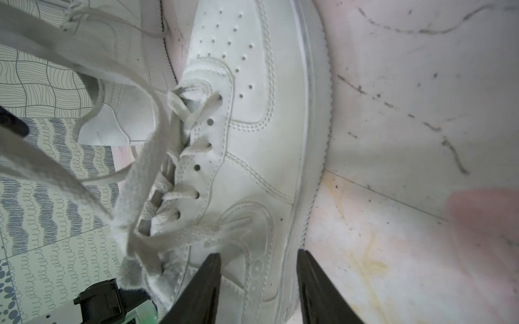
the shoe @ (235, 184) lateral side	left
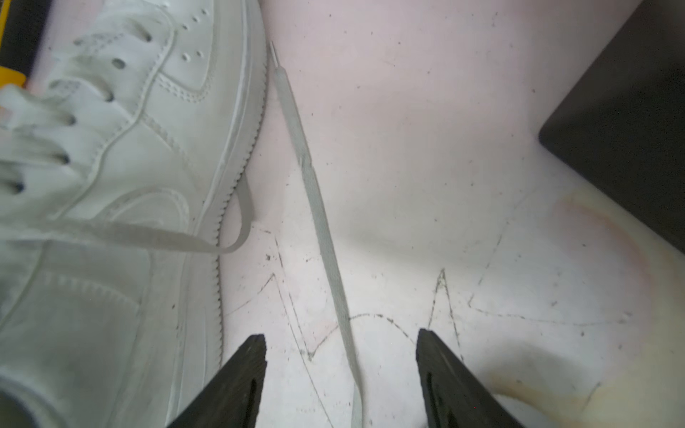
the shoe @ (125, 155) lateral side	left
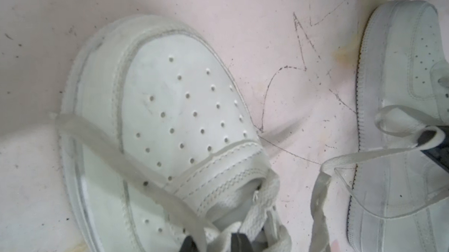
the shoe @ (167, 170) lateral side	left
